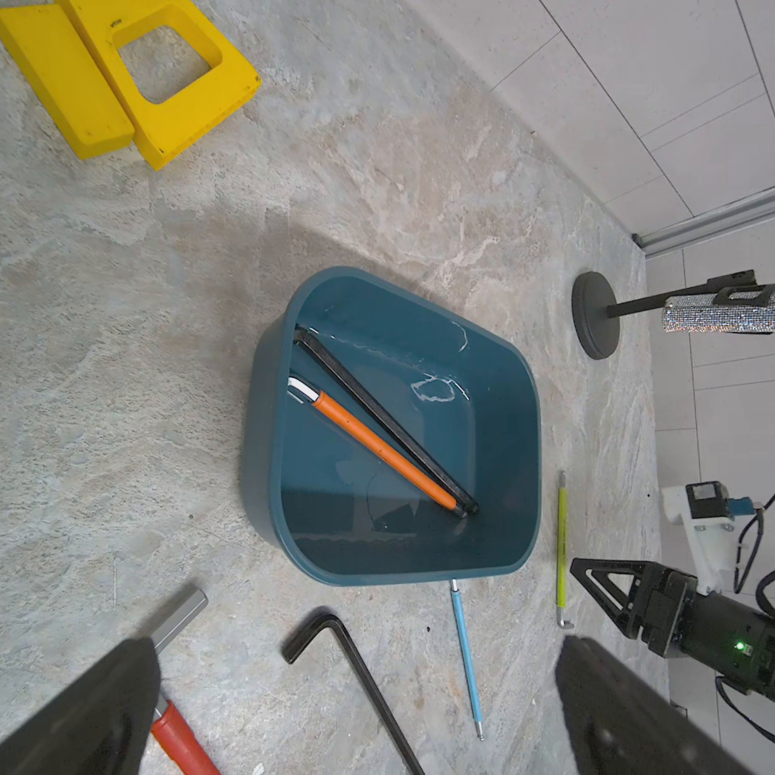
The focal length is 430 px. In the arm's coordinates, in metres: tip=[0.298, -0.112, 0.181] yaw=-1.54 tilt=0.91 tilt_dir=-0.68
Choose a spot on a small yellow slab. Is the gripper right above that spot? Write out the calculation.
Small yellow slab: pixel (44, 44)
Going straight down, the gripper lands at: (151, 558)
Offset right in the picture ≈ -0.068 m
Offset up in the picture ≈ 0.228 m
Picture right, in the arm's axes = (cos(yaw), sin(yaw)) = (cos(-1.54), sin(-1.54)) = (0.031, -1.000)
Picture up, in the arm's axes = (-sin(yaw), cos(yaw)) = (1.000, 0.031)
Move = offset right × picture right + offset up × picture up = -0.068 × (0.031, -1.000) + 0.228 × (1.000, 0.031) = (0.226, 0.075) m
Goal = tip + move = (0.298, -0.112) + (0.226, 0.075) = (0.524, -0.037) m
Length of the move = √(0.226² + 0.075²) = 0.238 m
Lined up (within 0.02 m)? 0.238 ≥ 0.02, so no
